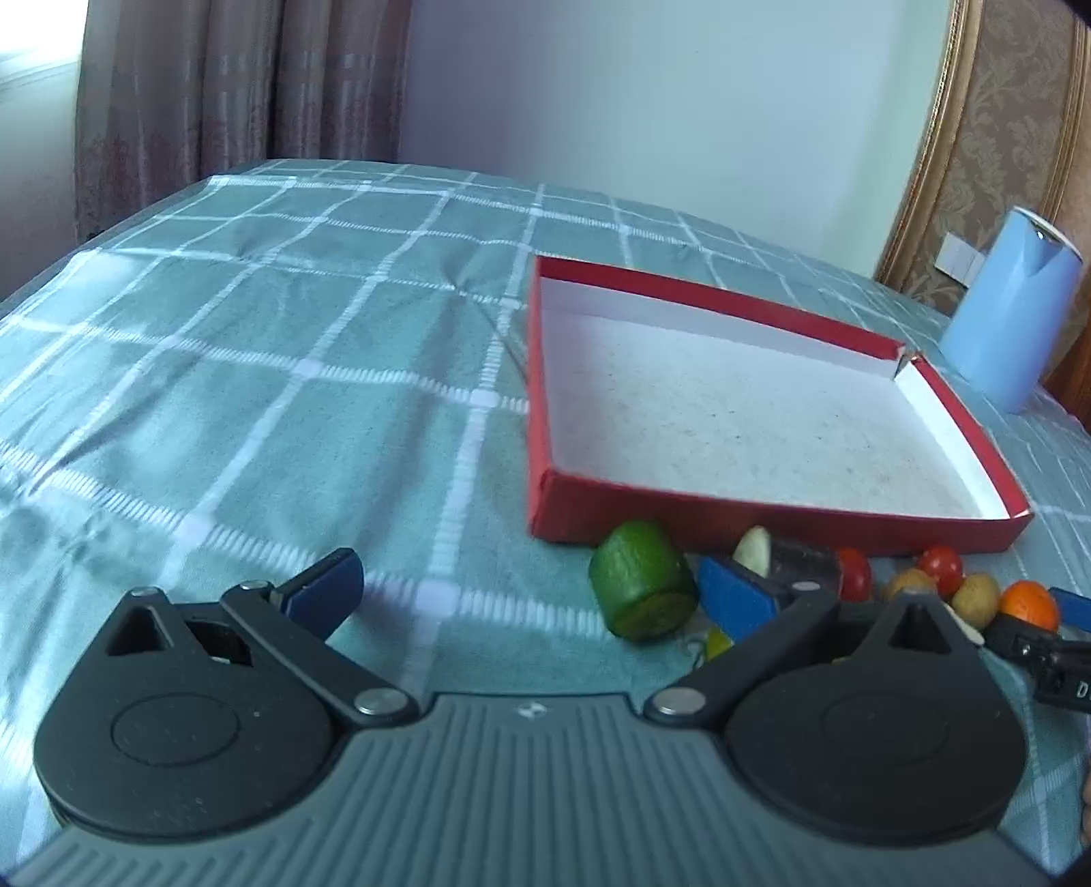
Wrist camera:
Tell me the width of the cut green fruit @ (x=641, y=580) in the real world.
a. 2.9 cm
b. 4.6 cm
a
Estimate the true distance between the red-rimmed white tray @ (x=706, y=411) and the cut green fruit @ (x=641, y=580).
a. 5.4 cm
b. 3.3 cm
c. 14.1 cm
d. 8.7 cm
c
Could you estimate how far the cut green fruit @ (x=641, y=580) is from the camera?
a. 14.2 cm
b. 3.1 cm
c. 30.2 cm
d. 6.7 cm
a
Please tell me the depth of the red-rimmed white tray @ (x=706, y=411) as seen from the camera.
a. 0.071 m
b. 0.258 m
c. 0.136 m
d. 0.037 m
b
